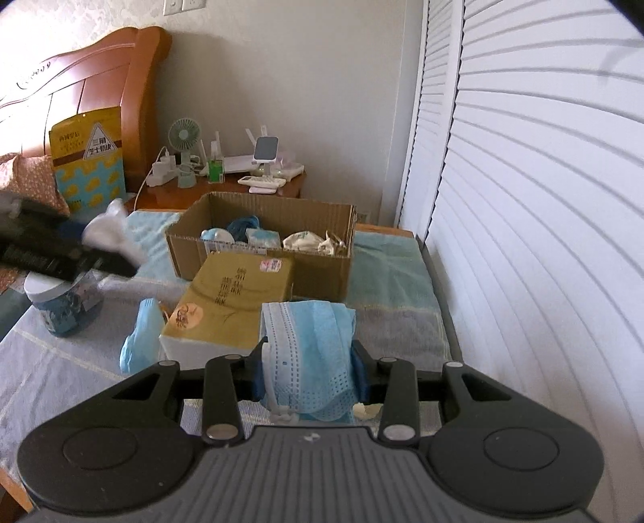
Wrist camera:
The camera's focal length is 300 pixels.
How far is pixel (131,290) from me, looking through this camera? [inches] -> 13.7 in
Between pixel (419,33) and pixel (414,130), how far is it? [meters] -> 0.333 m
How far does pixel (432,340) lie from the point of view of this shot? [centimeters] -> 29.6 cm
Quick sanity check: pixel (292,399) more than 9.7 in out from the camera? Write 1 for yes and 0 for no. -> 0
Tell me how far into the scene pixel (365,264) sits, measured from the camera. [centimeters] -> 41.1 cm
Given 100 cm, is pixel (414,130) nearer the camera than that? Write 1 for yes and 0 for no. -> 1
